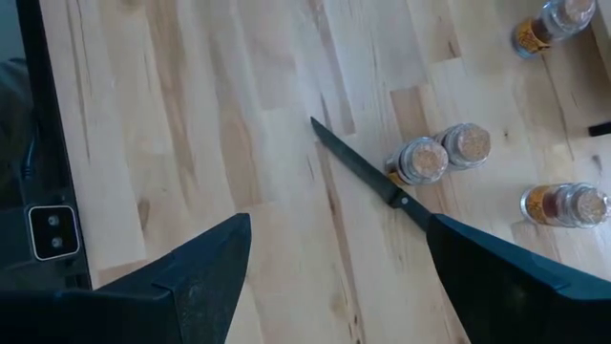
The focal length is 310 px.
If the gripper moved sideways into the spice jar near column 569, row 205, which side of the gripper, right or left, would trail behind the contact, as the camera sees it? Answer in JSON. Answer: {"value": "left"}
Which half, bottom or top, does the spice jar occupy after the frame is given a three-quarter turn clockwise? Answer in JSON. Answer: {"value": "top"}
